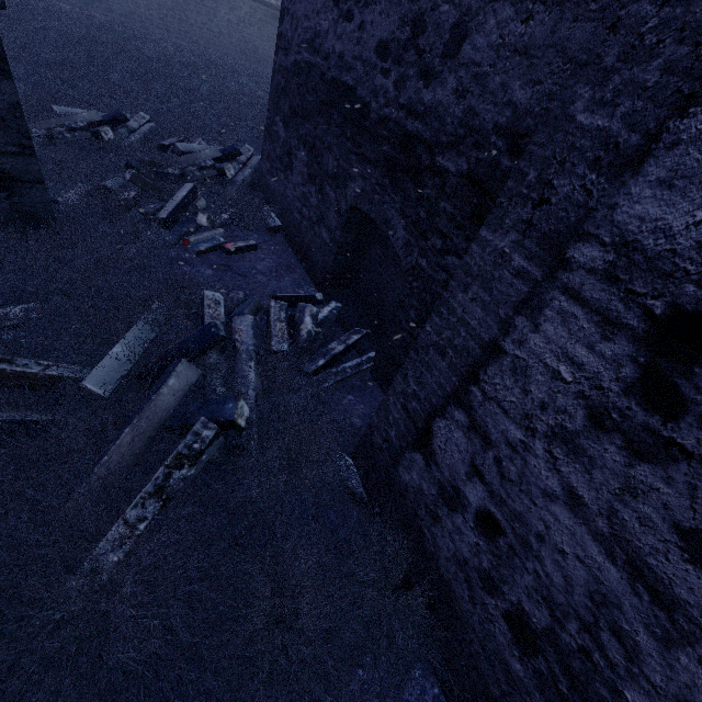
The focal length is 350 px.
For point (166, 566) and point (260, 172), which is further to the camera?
point (260, 172)

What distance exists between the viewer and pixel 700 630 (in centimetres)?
112

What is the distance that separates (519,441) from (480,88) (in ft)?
8.07

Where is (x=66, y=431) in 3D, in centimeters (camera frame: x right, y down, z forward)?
(-186, 53, 229)

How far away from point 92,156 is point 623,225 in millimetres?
6927

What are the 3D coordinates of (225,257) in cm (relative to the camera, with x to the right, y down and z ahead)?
(-181, -135, 507)

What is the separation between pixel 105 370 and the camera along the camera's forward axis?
2.62 meters

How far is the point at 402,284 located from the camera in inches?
161

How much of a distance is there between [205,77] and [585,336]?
14.8 metres

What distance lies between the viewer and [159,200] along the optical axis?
5.02m

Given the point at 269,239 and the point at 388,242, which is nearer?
the point at 388,242

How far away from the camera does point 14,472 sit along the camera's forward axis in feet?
6.59

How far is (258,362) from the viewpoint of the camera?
3.28 metres

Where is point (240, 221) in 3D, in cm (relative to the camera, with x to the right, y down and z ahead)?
(-183, -216, 582)

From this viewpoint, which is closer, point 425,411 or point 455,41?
point 425,411

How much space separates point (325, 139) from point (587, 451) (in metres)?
4.55

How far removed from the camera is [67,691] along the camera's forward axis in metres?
1.47

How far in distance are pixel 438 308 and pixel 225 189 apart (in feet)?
16.9

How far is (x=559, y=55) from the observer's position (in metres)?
2.04

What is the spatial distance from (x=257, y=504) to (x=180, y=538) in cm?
67

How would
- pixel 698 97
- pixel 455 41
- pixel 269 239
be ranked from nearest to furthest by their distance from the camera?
pixel 698 97 → pixel 455 41 → pixel 269 239

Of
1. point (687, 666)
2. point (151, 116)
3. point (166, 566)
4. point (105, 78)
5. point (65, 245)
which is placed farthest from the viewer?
point (105, 78)

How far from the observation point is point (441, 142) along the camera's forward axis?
9.41 feet
